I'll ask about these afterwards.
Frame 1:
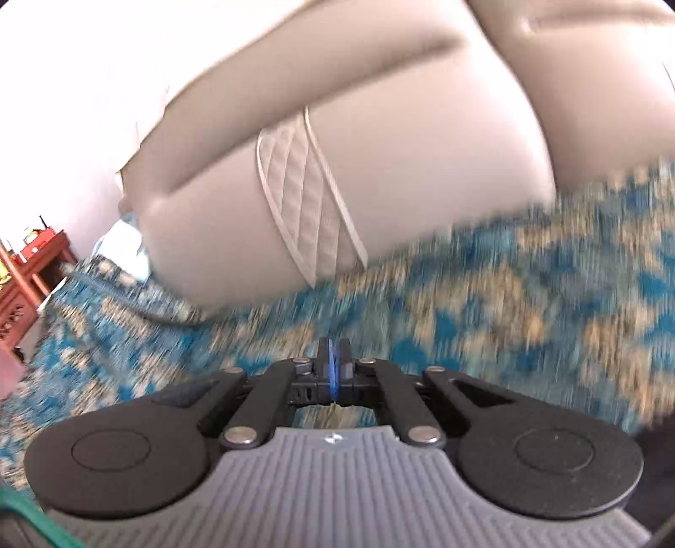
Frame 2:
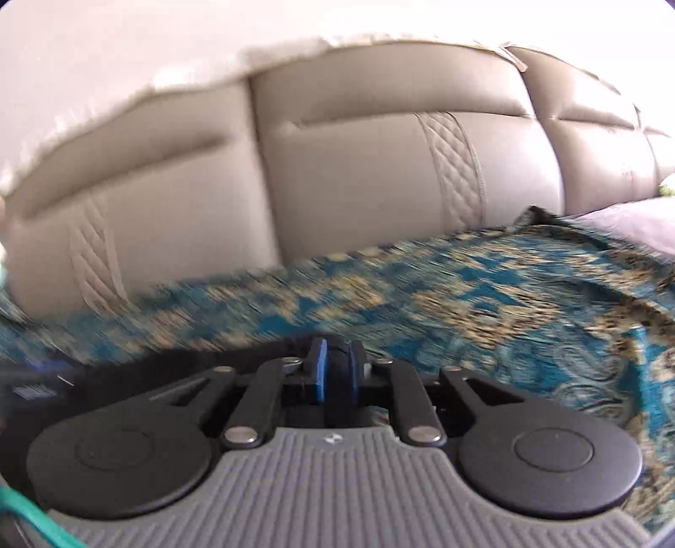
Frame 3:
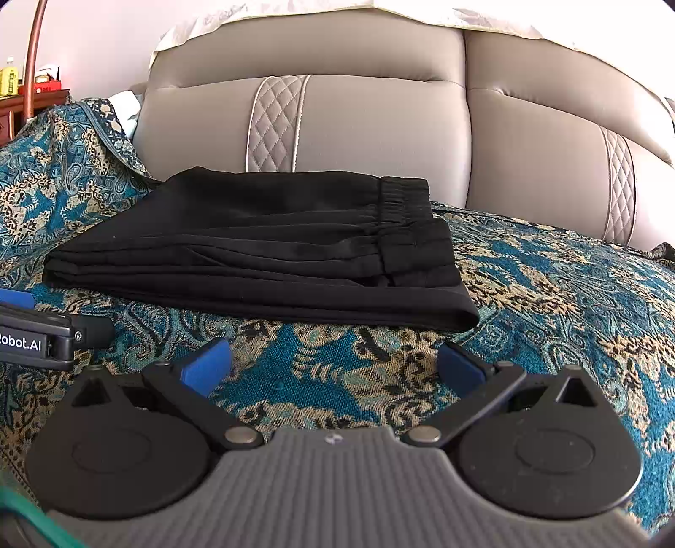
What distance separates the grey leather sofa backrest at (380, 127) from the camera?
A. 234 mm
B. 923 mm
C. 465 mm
C
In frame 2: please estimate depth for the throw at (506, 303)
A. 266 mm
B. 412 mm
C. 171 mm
A
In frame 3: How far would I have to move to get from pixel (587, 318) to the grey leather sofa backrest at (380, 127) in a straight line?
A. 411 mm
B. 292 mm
A
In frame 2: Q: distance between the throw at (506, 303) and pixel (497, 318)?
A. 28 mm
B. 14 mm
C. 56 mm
A
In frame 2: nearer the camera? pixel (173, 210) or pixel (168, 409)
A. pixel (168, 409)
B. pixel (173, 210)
A
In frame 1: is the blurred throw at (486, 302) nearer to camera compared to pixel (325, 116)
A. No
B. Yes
B
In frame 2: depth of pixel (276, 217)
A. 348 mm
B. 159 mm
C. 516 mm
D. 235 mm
C
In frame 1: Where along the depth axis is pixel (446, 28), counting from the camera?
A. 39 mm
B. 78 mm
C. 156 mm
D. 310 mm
D
